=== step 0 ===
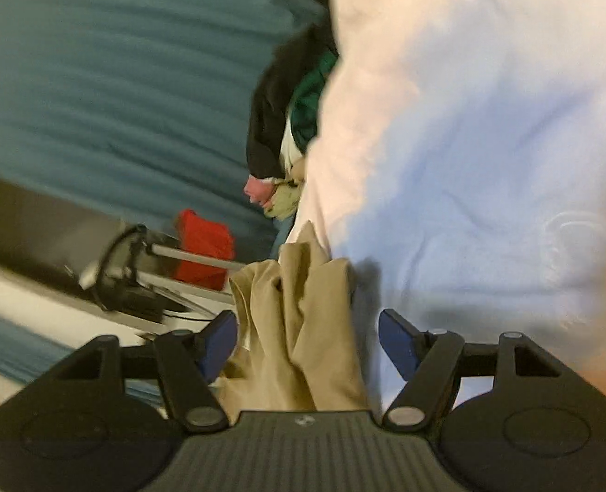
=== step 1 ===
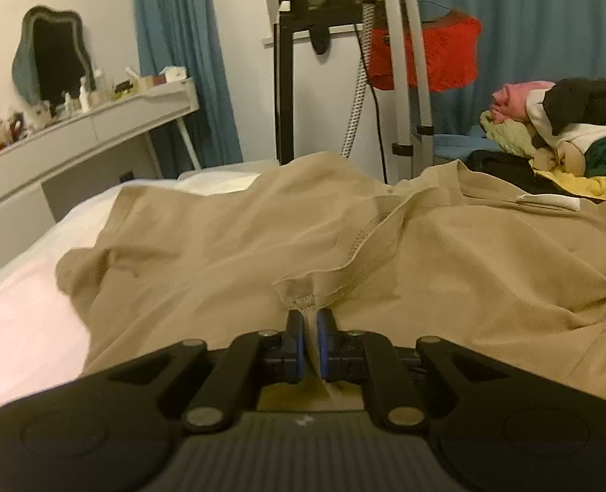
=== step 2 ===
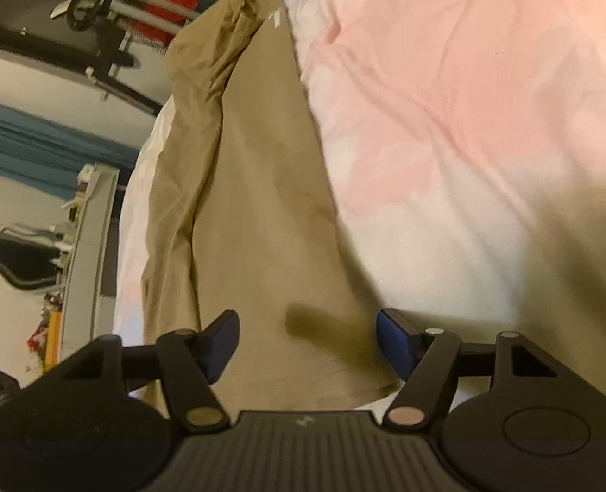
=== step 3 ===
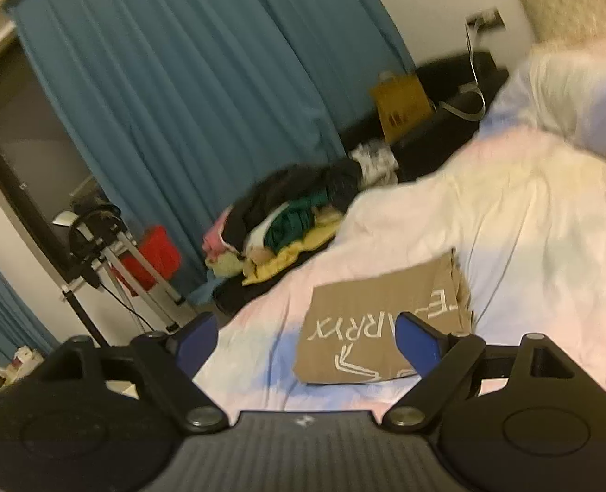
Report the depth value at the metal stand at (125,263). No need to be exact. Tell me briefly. About 127 centimetres from the camera.
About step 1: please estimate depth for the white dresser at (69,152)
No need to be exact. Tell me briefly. 97 centimetres from the camera.
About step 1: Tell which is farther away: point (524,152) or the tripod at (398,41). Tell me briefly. Point (524,152) is further away.
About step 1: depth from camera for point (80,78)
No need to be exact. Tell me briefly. Maybe 121 centimetres.
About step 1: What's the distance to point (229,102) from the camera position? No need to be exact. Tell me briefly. Looks like 175 centimetres.
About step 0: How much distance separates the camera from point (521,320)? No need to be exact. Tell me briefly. It's roughly 12 centimetres from the lens.
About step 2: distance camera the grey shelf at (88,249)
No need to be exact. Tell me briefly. 141 centimetres or so.
